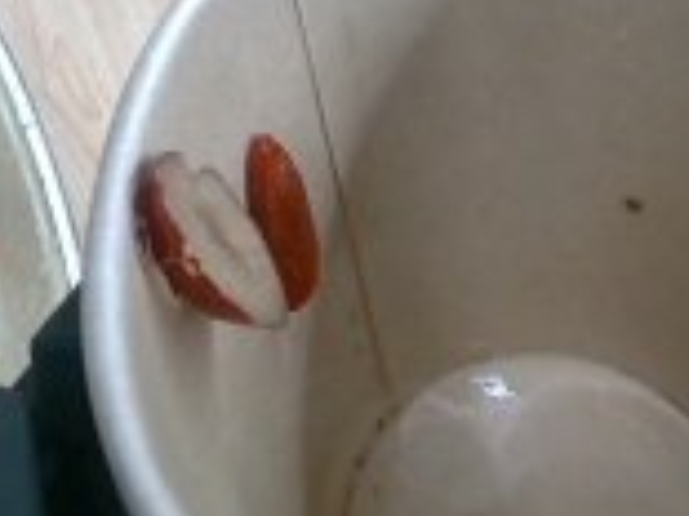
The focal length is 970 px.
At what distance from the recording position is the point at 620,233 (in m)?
0.132

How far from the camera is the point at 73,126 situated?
37.1 centimetres

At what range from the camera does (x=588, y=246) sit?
0.137 m

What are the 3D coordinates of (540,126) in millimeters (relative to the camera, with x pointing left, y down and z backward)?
(-25, -17, -121)

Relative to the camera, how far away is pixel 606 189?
0.127m

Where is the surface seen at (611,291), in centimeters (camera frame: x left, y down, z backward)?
(-4.0, 0.5, -14.1)

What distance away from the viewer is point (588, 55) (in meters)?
0.110

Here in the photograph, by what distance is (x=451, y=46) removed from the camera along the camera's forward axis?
0.356 ft

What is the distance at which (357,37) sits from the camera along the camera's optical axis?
0.099 meters

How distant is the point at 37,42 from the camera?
0.374 meters

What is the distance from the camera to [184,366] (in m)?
0.081
